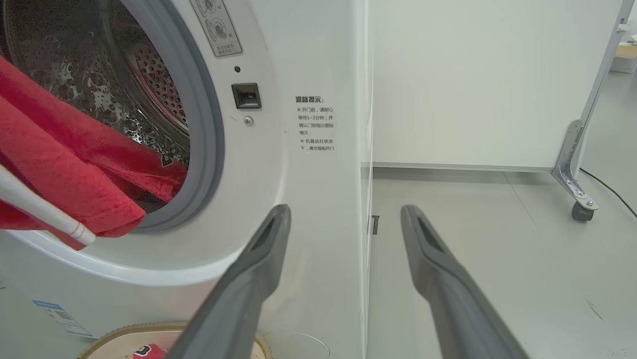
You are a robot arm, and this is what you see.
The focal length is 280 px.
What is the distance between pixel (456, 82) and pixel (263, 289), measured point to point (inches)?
32.0 in
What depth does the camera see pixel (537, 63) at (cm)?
67.1 cm
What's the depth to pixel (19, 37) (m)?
0.355 m
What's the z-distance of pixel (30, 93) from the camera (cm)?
23.2 cm
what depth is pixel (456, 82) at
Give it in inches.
29.0 in
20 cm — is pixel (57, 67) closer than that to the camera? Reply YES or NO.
NO
